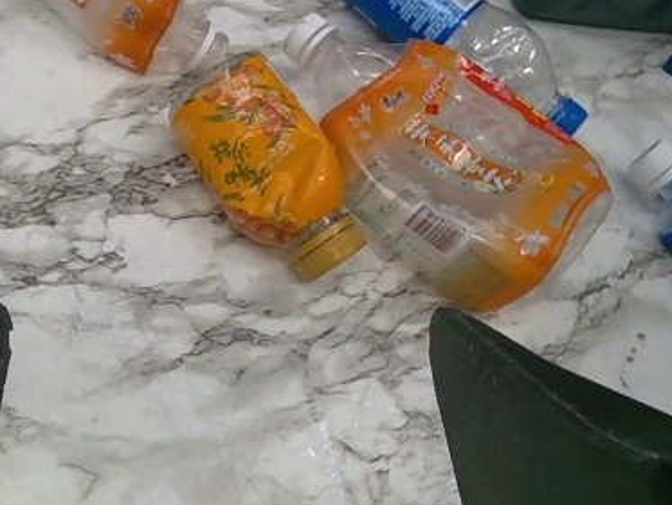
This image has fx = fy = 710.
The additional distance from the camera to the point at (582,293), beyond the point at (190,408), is 11.8 centimeters.
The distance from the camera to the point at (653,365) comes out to 44.5 centimeters.
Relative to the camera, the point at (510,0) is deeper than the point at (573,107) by 9.5 centimeters.
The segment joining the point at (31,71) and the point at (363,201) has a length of 19.8 centimeters.
